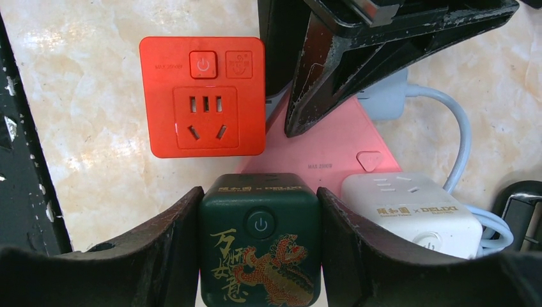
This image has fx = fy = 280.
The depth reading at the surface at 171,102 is 12.9 centimeters.
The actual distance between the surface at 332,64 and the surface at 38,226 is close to 22.9 centimeters.
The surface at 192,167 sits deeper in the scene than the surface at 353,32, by 12.7 centimeters.
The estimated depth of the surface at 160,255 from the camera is 7.4 centimeters.
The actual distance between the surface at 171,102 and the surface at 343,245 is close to 9.7 centimeters.
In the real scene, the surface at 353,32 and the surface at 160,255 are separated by 9.2 centimeters, point to point.
